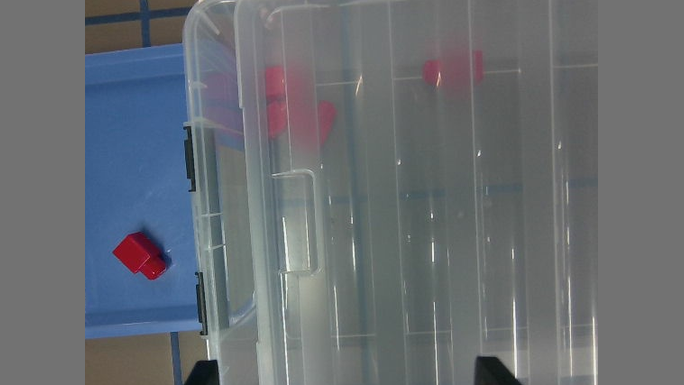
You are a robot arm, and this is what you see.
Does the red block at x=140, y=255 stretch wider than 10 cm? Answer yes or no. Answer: No
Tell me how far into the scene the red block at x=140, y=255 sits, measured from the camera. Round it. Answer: 49 cm
